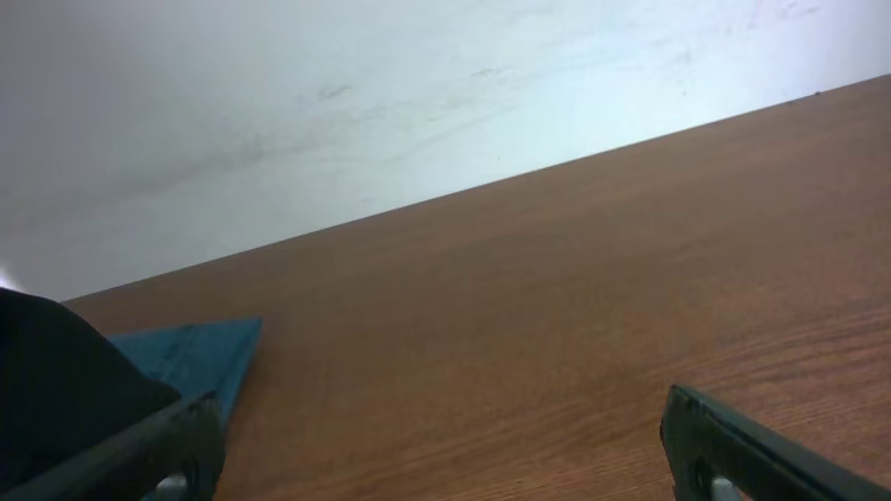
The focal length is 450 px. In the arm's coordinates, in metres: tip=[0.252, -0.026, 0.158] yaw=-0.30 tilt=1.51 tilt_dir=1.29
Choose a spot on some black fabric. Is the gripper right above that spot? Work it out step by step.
Black fabric: at (75, 391)
Spot straight below the gripper: below the image
Error right in the image: about -0.245 m
Error up in the image: about 0.124 m
Image right, in the arm's axes = (cos(yaw), sin(yaw)) = (cos(-0.30), sin(-0.30)) = (0.955, -0.296)
Image up, in the arm's axes = (-sin(yaw), cos(yaw)) = (0.296, 0.955)
Move = error right * image right + error up * image up = -0.245 * (0.955, -0.296) + 0.124 * (0.296, 0.955) = (-0.197, 0.191) m
Target = tip + move = (0.252, -0.026) + (-0.197, 0.191) = (0.055, 0.165) m
Length of the move = sqrt((-0.197)^2 + 0.191^2) = 0.274 m
Lined up (within 0.02 m)? 0.274 >= 0.02, so no
